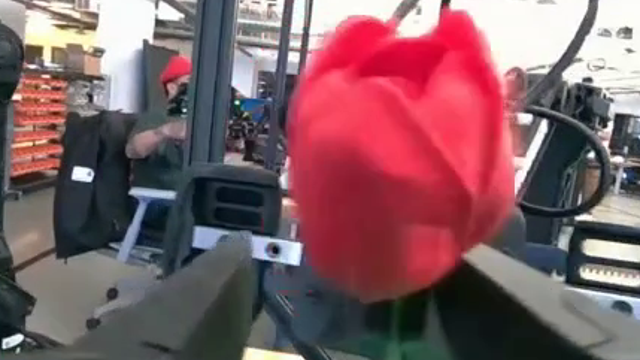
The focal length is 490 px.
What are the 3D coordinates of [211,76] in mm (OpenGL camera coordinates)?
(-114, 107, -498)

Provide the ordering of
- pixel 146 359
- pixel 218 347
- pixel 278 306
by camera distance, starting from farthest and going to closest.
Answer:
1. pixel 278 306
2. pixel 218 347
3. pixel 146 359

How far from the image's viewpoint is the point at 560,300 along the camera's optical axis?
74 mm

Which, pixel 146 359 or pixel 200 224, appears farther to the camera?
pixel 200 224

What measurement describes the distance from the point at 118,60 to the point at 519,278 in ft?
15.578

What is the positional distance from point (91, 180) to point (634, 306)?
221.0cm

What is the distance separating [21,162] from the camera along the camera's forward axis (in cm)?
403.0

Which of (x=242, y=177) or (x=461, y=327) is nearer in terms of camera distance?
(x=461, y=327)

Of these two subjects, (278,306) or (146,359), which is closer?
(146,359)

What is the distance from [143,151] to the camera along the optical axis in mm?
2139

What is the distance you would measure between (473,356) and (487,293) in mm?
14

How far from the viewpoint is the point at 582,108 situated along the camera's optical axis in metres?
0.440

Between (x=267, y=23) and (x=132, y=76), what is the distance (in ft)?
4.393

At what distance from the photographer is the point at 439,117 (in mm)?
64

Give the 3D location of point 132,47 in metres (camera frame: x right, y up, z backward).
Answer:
(-1.726, 1.218, -4.325)

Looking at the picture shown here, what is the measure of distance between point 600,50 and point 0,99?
5727 millimetres

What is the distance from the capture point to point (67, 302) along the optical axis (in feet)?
8.486

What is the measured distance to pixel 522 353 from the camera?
0.243 ft

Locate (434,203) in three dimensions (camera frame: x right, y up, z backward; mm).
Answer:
(15, -3, -66)

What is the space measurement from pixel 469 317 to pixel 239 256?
0.143ft

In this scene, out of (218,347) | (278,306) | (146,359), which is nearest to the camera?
(146,359)

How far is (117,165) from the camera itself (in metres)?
2.118

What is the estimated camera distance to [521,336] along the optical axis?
0.244 feet
